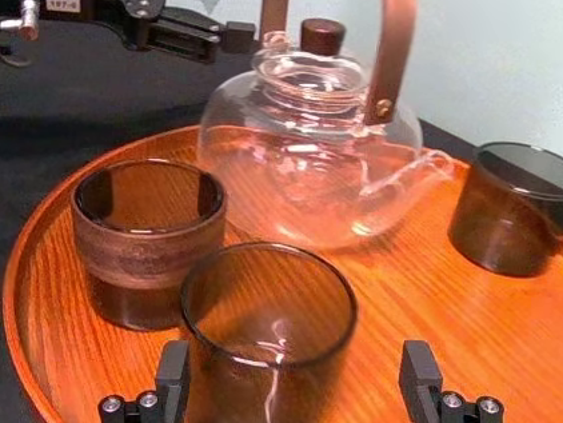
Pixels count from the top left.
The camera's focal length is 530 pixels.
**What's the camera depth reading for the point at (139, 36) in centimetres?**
30.6 cm

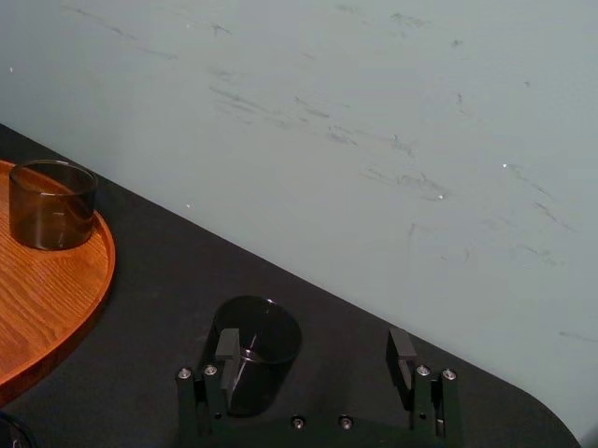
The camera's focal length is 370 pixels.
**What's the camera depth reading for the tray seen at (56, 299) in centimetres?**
29.0 cm

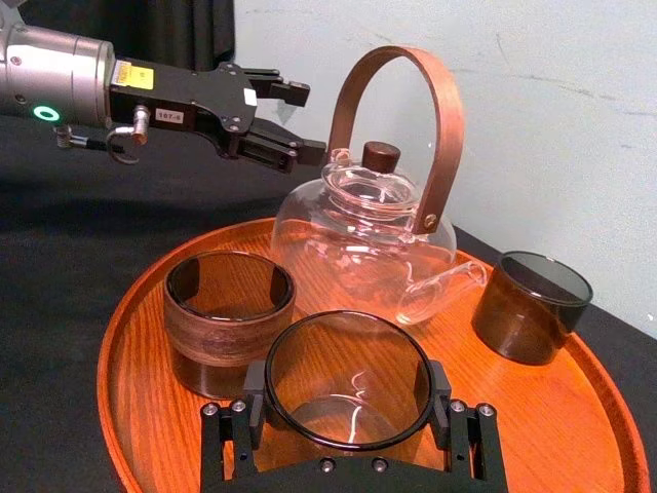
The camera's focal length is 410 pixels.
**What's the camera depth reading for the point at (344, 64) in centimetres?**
64.1 cm

